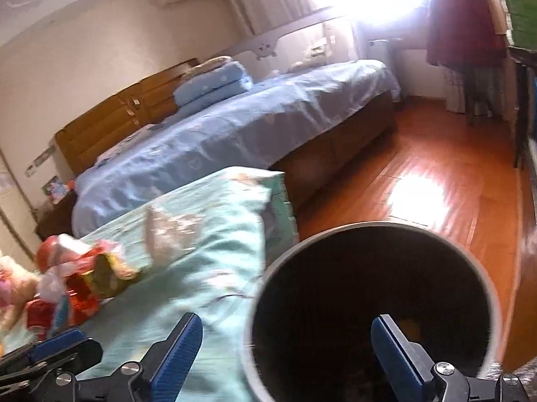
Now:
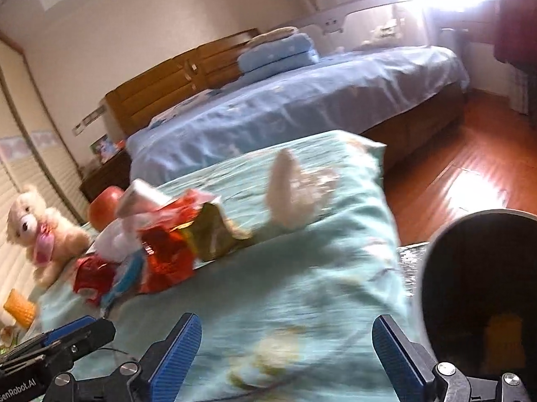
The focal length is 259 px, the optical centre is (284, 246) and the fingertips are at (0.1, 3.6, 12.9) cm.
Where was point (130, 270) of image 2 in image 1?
[61, 309]
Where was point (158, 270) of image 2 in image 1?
[78, 308]
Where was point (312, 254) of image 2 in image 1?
[171, 288]
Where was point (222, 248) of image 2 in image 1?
[119, 286]
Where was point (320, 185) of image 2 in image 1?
[182, 230]
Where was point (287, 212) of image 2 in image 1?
[154, 255]
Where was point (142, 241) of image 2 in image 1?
[67, 285]
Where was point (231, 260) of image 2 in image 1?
[121, 296]
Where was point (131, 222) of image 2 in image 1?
[59, 270]
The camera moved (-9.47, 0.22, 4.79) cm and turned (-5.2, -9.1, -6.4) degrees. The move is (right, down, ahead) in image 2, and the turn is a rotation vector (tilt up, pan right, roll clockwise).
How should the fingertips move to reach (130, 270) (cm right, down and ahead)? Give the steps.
Match in image 1: (61, 309)
Lens distortion: too large to triangulate
Estimated depth: about 23.5 cm
Right of the camera: about -16.1 cm
Down from the camera: about 2.5 cm
Offset = (right, down, depth) - fingertips = (-16.1, 2.5, 23.5) - (0.1, 3.6, 12.9) = (-16.2, -1.1, 10.6) cm
If I closed now, would that point be between the fingertips? no
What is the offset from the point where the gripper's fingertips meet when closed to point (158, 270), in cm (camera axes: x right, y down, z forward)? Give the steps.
Match in image 1: (78, 308)
Lens distortion: too large to triangulate
Estimated depth: about 22.0 cm
Right of the camera: about -11.8 cm
Down from the camera: about 2.2 cm
Offset = (right, down, depth) - fingertips = (-11.8, 2.2, 22.0) - (0.1, 3.6, 12.9) = (-11.9, -1.4, 9.1) cm
If I closed now, would that point be between the fingertips? no
